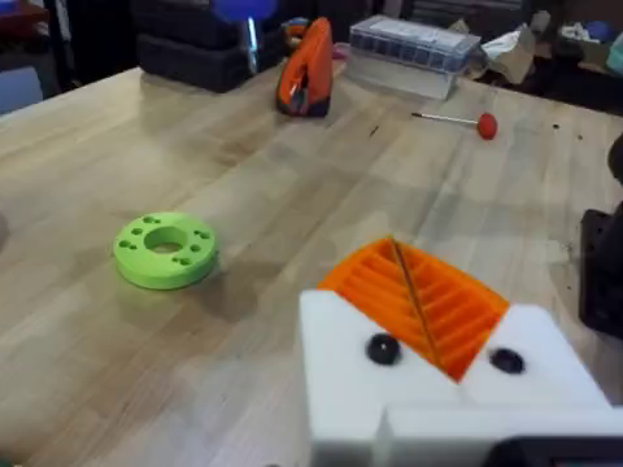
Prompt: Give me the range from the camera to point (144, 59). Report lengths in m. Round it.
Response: Looks like 0.76m.

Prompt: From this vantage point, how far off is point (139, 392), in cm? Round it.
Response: That's 31cm.

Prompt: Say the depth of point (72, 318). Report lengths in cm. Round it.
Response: Looks like 35cm.

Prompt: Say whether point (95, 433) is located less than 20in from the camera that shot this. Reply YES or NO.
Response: YES.

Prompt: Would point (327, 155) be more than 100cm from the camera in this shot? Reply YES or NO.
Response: NO.

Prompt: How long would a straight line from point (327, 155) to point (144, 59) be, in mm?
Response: About 373mm.

